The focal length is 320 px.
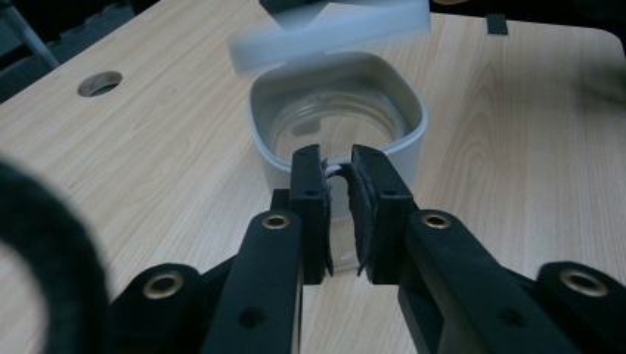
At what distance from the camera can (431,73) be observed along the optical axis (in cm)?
32.4

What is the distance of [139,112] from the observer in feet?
1.055

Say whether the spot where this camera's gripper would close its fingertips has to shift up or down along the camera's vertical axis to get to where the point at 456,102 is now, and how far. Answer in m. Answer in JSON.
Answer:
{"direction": "up", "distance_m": 0.070}

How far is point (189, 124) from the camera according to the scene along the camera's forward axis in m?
0.305

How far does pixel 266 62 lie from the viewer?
0.525 feet

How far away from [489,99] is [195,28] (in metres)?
0.371

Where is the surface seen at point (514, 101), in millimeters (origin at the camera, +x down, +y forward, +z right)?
(-69, 286, 181)

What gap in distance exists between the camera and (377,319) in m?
0.182

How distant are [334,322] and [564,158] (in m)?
0.212

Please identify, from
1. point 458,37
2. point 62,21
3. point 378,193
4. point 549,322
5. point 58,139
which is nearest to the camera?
point 549,322

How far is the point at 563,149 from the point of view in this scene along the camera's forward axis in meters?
0.247

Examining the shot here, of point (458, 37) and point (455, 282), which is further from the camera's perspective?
point (458, 37)

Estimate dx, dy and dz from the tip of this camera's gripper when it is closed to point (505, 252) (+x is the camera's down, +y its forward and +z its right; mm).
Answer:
(46, 88, 111)

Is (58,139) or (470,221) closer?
(470,221)

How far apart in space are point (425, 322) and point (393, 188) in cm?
3.3

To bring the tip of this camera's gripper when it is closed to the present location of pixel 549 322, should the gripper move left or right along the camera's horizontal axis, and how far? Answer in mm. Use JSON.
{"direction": "right", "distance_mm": 26}

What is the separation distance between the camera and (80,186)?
265 millimetres

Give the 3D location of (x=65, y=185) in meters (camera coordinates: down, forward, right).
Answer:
(0.007, 0.268, -0.209)

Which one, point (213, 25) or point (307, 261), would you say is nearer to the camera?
point (307, 261)

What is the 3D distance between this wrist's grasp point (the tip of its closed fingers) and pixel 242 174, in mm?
162

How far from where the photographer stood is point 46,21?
1585 mm

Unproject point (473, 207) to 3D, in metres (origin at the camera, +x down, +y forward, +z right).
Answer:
(0.021, 0.222, 0.111)

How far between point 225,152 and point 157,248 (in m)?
0.095

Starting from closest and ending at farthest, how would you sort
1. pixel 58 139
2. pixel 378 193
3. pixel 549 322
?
pixel 549 322 → pixel 378 193 → pixel 58 139

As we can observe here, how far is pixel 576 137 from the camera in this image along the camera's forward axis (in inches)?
9.99

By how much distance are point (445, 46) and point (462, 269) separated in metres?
0.354

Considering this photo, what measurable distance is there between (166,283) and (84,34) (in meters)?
2.242
